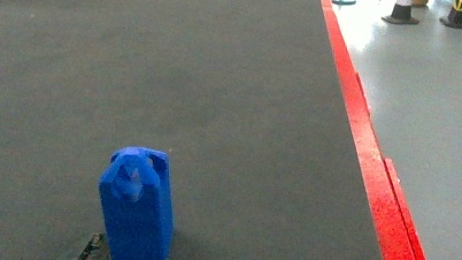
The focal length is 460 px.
How far to the left or right of where the gripper is pointing is the red edge strip at (377, 170)?
a: left by 5.1 in
b: right by 5.1 in
b

How far to go forward till I'm level with the red edge strip at (377, 170)?
a: 9.7 in
b: 14.0 in
c: 29.0 in
d: 20.1 in
b

